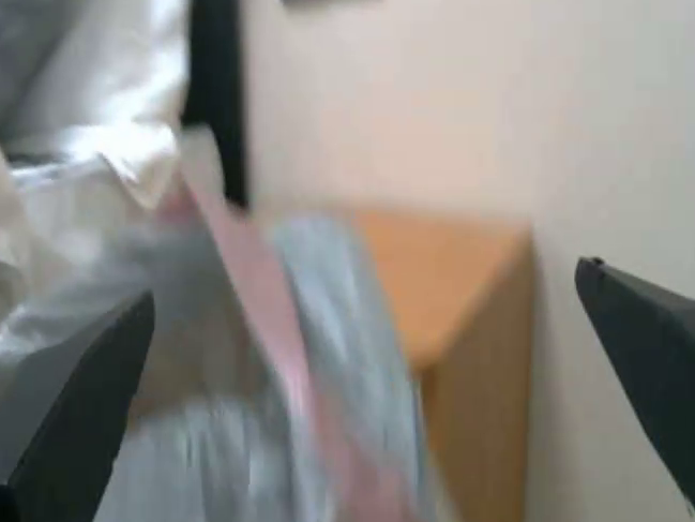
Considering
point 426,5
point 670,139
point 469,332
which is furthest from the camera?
point 426,5

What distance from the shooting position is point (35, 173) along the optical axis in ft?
1.934

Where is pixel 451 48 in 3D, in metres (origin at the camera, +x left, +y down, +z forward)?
(-0.137, -0.211, 0.690)

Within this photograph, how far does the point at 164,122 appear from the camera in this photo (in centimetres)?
75.0

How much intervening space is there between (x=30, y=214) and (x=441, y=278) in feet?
1.498

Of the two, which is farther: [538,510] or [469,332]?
[538,510]

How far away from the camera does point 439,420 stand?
0.432 meters

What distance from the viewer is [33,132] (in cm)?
69.6

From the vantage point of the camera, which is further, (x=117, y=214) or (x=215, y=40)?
(x=215, y=40)

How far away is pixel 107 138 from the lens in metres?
0.683

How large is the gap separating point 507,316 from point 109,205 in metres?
0.499

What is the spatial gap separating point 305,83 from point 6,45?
15.96 inches

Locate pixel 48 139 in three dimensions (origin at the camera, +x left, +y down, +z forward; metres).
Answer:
(0.411, -0.125, 0.692)

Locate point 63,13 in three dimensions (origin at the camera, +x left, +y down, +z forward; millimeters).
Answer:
(390, -255, 688)

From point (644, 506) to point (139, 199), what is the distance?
2.384 feet

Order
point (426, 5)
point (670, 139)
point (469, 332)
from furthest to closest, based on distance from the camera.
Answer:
point (426, 5) > point (670, 139) > point (469, 332)

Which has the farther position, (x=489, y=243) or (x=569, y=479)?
(x=569, y=479)

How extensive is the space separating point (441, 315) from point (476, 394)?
9.3 centimetres

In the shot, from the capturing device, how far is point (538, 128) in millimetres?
657

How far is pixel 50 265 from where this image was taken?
577 mm

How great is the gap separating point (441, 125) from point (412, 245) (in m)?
0.162

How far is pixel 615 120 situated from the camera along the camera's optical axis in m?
0.613

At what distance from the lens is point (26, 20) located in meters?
0.623
